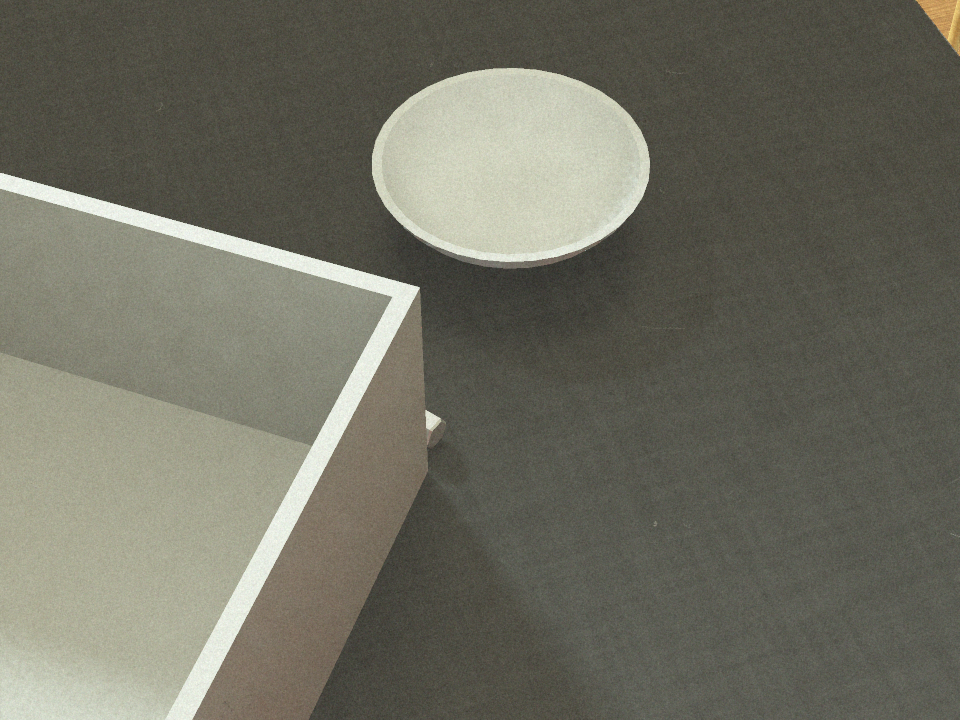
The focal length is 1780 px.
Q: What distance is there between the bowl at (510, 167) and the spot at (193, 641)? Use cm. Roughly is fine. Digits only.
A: 19
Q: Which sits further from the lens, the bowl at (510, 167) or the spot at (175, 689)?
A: bowl at (510, 167)
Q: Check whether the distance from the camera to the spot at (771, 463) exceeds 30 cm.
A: Yep
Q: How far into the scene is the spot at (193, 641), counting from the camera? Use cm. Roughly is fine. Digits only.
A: 45
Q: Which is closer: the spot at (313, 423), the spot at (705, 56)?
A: spot at (313, 423)
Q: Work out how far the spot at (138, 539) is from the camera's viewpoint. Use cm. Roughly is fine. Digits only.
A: 47
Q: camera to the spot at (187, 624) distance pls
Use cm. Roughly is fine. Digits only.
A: 45
